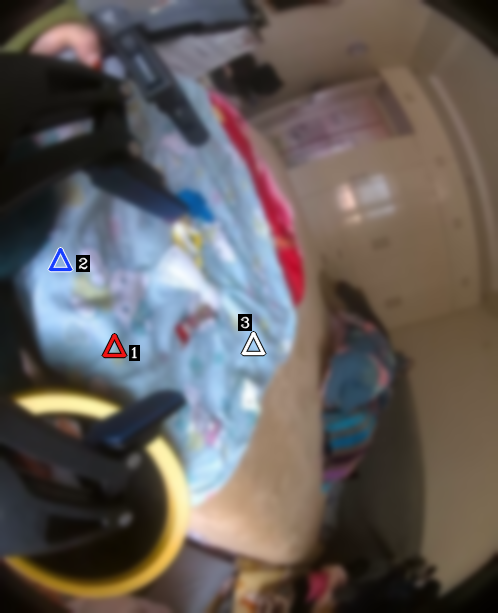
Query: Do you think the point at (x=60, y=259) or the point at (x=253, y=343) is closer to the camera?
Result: point at (x=60, y=259)
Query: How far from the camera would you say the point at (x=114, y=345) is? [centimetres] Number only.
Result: 22.2
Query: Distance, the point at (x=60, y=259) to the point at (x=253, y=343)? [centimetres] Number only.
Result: 38.5
